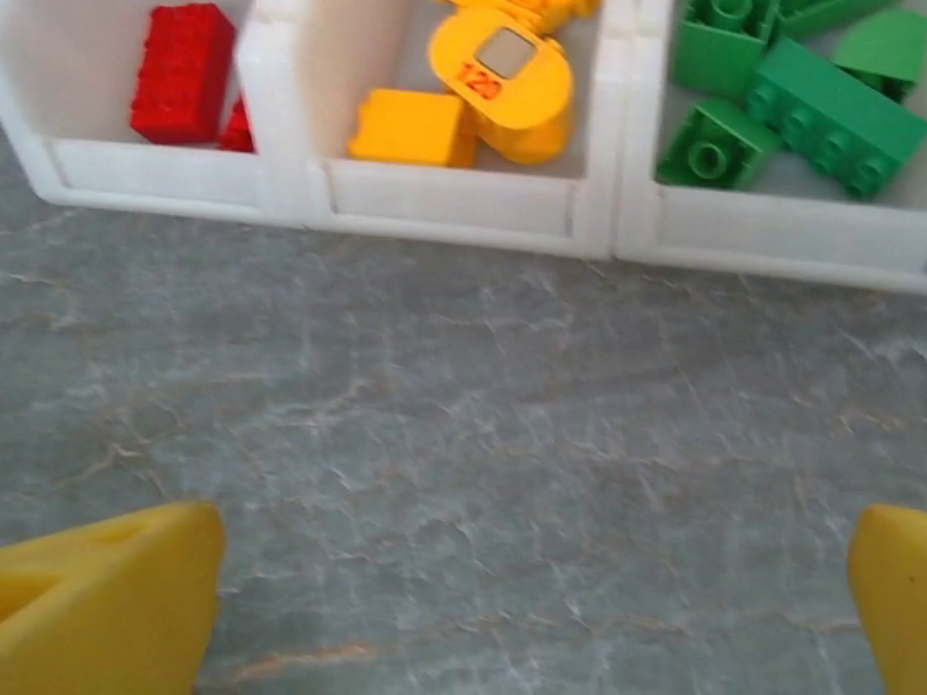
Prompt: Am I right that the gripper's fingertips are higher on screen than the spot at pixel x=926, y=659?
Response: Yes.

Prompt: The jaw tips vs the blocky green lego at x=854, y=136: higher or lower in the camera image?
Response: In the camera image, the jaw tips appear lower than the blocky green lego at x=854, y=136.

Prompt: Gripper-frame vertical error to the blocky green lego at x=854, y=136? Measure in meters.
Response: Move 0.022 m up.

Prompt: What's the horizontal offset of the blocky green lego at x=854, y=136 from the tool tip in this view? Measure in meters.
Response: Close to 0.113 m to the right.

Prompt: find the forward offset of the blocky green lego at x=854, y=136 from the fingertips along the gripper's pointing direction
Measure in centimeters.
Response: That'd be 16.2 cm.

